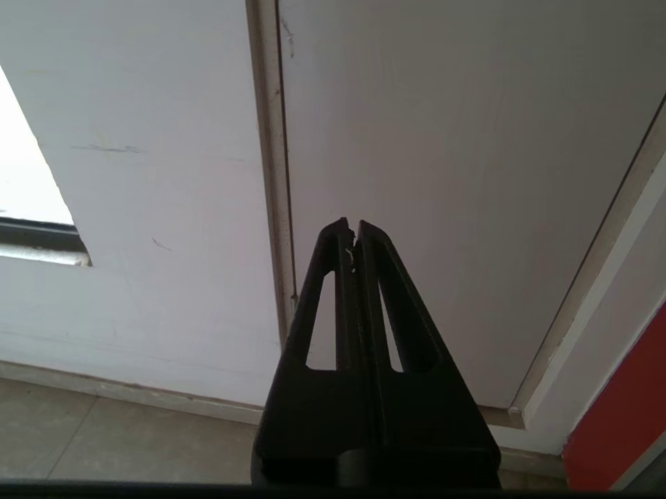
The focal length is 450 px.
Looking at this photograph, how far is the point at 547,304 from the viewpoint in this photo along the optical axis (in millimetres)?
837

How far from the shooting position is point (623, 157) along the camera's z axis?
0.647m

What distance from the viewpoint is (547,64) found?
1.923 ft

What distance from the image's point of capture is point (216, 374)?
1114 mm

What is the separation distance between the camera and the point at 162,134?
70.1 centimetres

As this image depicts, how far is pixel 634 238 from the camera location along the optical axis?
2.266ft

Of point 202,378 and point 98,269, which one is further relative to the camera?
point 202,378

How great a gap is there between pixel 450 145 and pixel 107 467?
1118 mm

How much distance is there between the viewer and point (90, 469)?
111.5 cm

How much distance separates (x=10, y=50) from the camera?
64.8 centimetres

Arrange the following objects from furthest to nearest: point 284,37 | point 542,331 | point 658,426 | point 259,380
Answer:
point 259,380, point 542,331, point 658,426, point 284,37

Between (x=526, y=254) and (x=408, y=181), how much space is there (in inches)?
9.53

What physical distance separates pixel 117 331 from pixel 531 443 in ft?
3.315

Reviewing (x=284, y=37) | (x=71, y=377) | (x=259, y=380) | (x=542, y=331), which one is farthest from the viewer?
(x=71, y=377)

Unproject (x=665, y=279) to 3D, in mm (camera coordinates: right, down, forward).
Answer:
(508, 47, 718)

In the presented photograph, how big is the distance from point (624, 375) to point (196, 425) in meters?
1.000

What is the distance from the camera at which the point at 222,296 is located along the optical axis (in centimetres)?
92.3

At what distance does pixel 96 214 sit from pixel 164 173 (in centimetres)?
19.1

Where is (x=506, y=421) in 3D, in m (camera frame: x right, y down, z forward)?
(0.394, 0.393, 1.048)

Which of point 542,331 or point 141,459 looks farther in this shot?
point 141,459

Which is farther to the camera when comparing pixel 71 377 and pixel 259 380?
pixel 71 377

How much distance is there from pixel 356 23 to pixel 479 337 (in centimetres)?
62.7

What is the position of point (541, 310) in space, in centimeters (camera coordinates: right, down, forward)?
(38.0, 11.3, 84.9)
